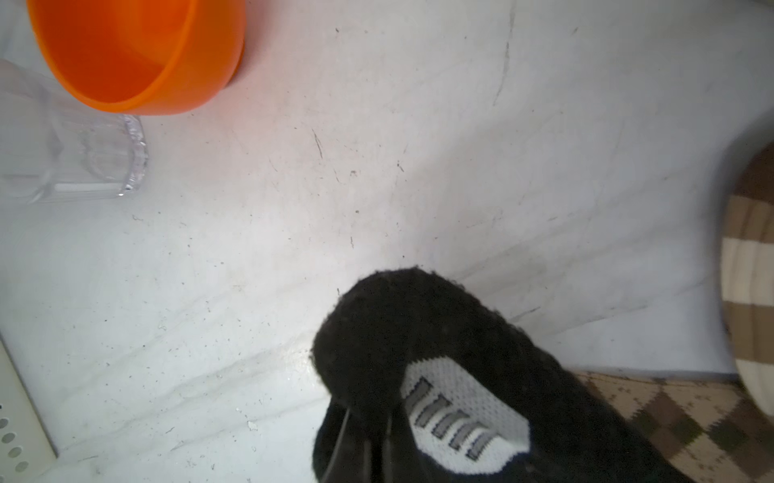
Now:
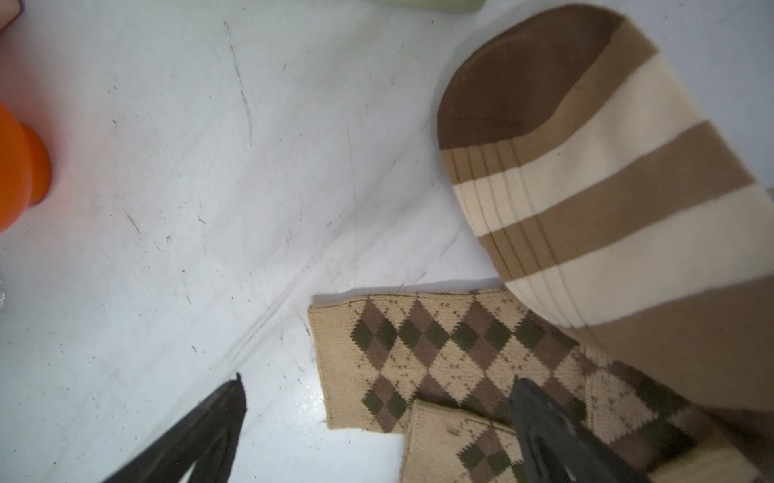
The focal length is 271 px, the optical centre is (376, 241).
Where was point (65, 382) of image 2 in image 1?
[181, 275]
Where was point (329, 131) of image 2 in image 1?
[598, 121]
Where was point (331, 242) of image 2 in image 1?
[547, 238]
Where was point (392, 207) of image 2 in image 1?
[640, 226]
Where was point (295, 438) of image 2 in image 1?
hidden
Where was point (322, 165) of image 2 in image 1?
[573, 154]
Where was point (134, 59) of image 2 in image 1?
out of view
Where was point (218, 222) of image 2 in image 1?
[419, 175]
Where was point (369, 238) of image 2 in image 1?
[595, 249]
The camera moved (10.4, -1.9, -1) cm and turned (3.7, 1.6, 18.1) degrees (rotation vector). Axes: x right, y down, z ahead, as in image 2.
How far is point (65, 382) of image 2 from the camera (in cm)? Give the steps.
In image 1: (181, 275)
Lens distortion: small, but non-square pixels can throw off triangulation
Estimated depth: about 20.9 cm
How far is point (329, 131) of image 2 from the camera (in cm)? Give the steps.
In image 1: (598, 121)
Lens distortion: small
Without the rotation = (598, 121) rotated by (-3.7, -1.6, -18.1) degrees = (536, 85)
Parallax in x = 536 - 329 = 207 px
Pixels from centre = 536 - 376 = 160 px
Depth = (focal length * move right - pixels from centre * move ahead) / parallax = (271 * 10.4 - 160 * (-1)) / 207 = (2818.4 - (-160)) / 207 = 2978.4 / 207 = 14.4 cm
